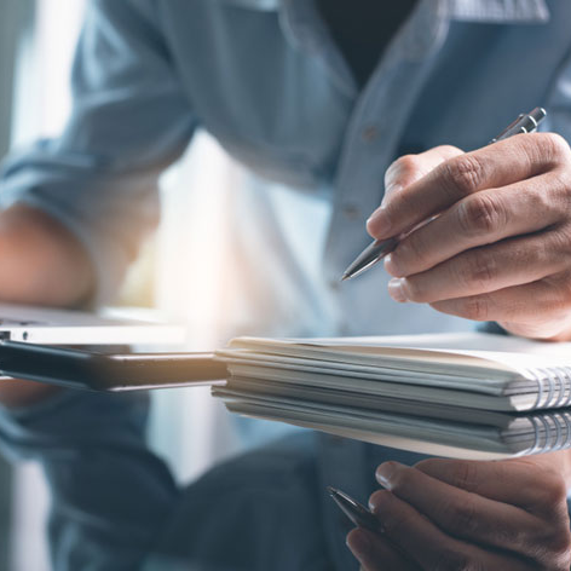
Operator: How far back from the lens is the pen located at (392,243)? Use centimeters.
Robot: about 54.9 centimetres
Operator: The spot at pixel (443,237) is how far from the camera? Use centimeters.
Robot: about 53.2 centimetres
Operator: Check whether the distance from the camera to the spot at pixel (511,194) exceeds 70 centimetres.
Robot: no
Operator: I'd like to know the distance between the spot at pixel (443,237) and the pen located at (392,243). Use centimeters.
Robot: about 2.6 centimetres
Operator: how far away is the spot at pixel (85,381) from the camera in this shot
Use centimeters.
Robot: about 58.7 centimetres
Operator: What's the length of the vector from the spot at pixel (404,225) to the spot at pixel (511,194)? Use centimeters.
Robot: about 5.0 centimetres
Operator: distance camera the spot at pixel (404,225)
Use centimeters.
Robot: about 53.4 centimetres
